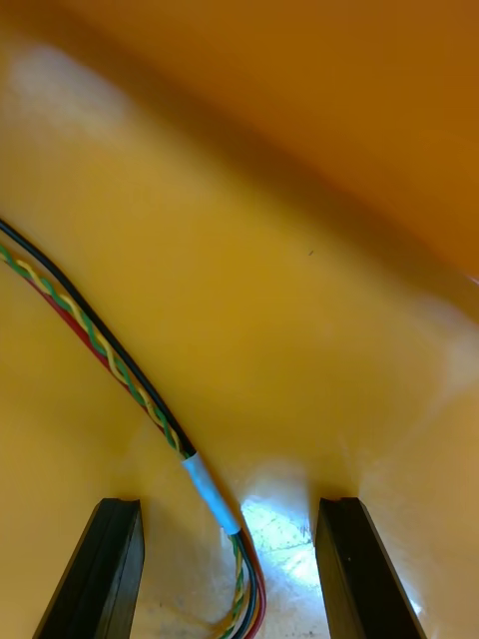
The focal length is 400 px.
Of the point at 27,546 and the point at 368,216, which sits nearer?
the point at 368,216

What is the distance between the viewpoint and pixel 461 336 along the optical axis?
87 millimetres

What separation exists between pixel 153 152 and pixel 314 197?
0.03 metres

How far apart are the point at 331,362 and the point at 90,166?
67 mm

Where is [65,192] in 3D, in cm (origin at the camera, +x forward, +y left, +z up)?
(8.2, 3.5, 2.7)

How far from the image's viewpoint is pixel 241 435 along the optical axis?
0.10 m

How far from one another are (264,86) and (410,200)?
0.04 meters

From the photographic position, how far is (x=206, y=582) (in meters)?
0.11

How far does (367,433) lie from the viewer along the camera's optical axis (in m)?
0.09

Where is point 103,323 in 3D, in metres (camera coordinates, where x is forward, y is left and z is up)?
(0.089, 0.029, -0.001)

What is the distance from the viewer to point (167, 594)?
0.11 metres

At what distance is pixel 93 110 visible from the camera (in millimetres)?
78

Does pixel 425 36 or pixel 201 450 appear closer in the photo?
pixel 425 36

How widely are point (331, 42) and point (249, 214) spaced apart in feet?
0.11

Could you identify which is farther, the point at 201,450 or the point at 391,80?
the point at 201,450

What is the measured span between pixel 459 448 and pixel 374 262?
2.00 inches

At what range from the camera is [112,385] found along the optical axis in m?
0.09

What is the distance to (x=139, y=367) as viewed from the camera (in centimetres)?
9.2

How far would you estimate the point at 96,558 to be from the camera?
8.2 cm

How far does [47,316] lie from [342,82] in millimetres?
79

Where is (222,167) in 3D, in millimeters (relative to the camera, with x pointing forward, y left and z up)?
(80, 2, 31)
